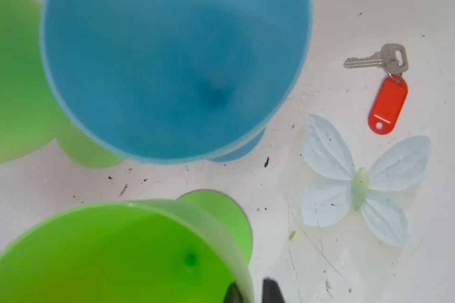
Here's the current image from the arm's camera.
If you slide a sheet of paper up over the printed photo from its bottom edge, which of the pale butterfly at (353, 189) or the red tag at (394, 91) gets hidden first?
The pale butterfly.
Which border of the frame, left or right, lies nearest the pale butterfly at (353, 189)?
Right.
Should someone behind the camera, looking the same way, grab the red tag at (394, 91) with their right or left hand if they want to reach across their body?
Left.
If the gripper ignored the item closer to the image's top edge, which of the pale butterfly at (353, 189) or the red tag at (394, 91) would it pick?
The pale butterfly.
